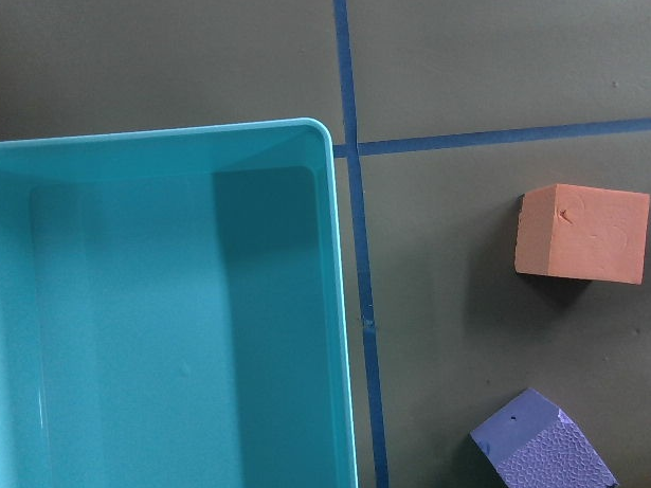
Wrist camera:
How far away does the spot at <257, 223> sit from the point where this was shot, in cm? 37.7 centimetres.
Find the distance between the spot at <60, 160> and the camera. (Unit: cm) Approximately 31.0 centimetres.
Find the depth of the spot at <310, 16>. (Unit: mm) Depth: 378 millimetres.
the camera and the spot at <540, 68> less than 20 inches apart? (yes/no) yes
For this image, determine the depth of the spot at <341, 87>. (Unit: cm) 37.8 centimetres from the camera.
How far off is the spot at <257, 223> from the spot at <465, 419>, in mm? The distance is about 220 millimetres.
